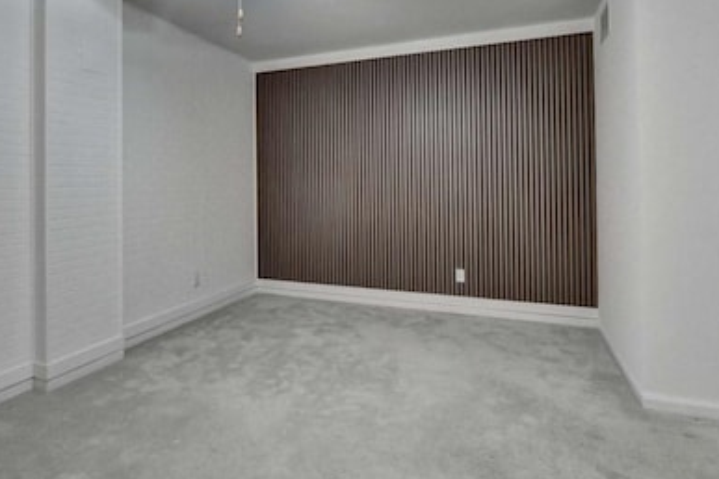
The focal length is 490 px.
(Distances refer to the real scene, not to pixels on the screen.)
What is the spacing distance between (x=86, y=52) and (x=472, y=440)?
3.32m

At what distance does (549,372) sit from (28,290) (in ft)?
11.4

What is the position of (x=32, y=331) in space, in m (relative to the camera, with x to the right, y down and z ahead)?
(-2.11, 0.60, 2.89)

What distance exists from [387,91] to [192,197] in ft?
7.67

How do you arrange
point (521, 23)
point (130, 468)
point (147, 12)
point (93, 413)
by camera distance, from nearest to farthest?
point (130, 468)
point (93, 413)
point (147, 12)
point (521, 23)

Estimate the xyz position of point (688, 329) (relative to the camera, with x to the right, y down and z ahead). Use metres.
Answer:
(1.76, 0.46, 3.16)

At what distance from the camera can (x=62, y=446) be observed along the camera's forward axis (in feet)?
7.57

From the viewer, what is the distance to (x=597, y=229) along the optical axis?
4689 millimetres

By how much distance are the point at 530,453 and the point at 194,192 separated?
3.39m

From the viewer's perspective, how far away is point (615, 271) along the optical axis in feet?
12.8

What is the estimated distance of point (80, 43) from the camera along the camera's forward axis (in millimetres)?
2919

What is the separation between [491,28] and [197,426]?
4204mm

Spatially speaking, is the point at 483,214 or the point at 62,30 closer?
the point at 62,30

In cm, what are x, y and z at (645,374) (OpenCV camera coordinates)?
(157, 73, 323)

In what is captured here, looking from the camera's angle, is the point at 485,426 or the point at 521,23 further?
the point at 521,23

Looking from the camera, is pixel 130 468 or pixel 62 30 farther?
pixel 62 30

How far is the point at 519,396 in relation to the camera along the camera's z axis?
3279 mm

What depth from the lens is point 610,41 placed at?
3.72m

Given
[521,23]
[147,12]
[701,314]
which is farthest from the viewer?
[521,23]

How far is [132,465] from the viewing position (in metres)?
2.21

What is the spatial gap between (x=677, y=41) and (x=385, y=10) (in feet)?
6.51

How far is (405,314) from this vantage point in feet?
16.5

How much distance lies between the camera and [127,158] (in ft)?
11.9
